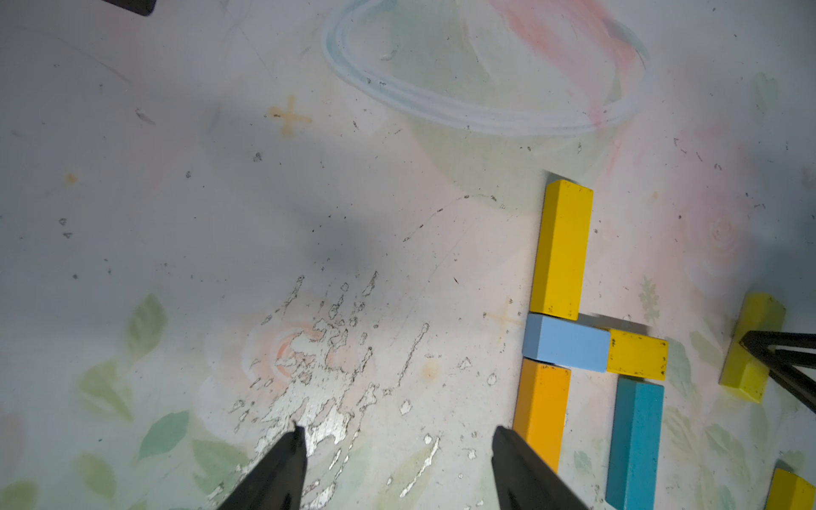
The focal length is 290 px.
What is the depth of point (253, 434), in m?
0.160
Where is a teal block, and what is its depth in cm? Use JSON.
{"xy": [638, 400], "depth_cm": 21.2}
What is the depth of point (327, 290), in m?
0.173
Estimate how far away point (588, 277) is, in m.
0.221
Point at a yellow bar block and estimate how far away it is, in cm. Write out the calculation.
Position in the image: (638, 355)
Edge pixels: (633, 376), (640, 335)
Apparent size = √((640 - 633)² + (376 - 335)²) = 42 px
Physical size ≈ 2.9 cm
Depth = focal length · physical size / apparent size = 290 · 2.9 / 42 = 20.0 cm
